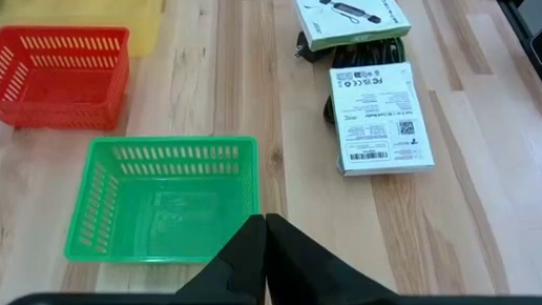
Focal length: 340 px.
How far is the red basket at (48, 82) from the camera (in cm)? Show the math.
True span ≈ 11.2 cm
Opposite edges: (44, 126), (46, 27)
Apparent span = √((46 − 44)² + (126 − 27)²) = 99 px
Depth = focal length × true span / apparent span = 340 × 11.2 / 99 = 38.5 cm
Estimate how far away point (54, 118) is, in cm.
35.8
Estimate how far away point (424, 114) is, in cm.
39.0
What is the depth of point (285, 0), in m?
0.491
